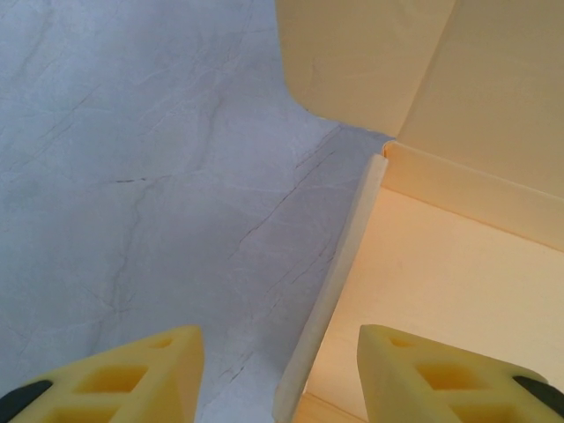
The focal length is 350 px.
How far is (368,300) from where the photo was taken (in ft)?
0.51

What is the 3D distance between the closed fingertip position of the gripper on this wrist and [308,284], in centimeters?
7.0

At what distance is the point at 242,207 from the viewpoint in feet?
0.57

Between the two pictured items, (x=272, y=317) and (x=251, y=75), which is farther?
(x=251, y=75)

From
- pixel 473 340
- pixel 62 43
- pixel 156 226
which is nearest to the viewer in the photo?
pixel 473 340

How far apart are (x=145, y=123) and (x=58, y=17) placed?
0.10 metres

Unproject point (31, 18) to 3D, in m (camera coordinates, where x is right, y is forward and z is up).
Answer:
(-0.155, 0.217, 0.123)

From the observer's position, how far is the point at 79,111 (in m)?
0.20

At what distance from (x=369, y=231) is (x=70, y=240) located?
0.16m

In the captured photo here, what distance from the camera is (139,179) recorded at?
0.19 meters

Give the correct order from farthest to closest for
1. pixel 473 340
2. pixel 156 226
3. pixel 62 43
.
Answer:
pixel 62 43 > pixel 156 226 > pixel 473 340

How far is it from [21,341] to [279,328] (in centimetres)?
14.3

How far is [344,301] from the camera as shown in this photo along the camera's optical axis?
157mm

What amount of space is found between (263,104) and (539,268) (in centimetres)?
14.7

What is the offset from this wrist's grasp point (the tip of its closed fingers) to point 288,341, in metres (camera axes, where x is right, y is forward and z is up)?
(0.005, 0.067, -0.024)

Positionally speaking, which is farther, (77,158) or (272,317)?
(77,158)

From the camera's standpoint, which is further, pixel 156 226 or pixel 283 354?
pixel 156 226

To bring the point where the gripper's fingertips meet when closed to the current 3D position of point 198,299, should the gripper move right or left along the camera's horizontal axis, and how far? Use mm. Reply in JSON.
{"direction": "left", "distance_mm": 39}

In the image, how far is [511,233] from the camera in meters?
0.15

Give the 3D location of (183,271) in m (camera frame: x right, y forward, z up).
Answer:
(-0.047, 0.174, -0.030)

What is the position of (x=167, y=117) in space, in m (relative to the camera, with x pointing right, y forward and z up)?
(-0.060, 0.188, 0.052)

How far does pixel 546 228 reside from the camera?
137 millimetres

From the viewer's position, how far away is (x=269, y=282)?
16.5cm

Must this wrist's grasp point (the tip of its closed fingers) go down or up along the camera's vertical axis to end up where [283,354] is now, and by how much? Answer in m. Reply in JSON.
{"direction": "down", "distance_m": 0.030}

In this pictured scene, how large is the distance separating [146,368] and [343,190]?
0.12 m

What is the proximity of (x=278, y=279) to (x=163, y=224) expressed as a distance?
6.7 cm

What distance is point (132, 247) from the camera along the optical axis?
0.18 meters
